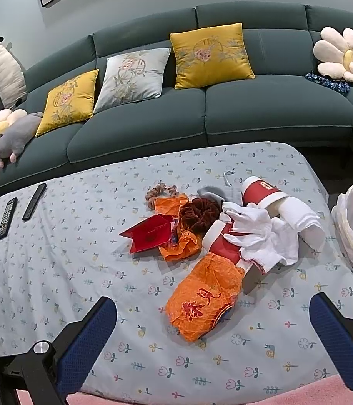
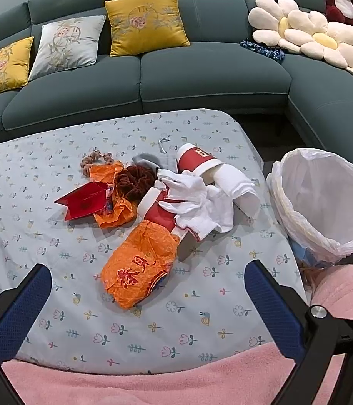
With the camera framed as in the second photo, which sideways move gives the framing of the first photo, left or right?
left

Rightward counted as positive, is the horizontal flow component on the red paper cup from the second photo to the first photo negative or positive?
positive

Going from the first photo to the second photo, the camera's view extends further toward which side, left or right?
right

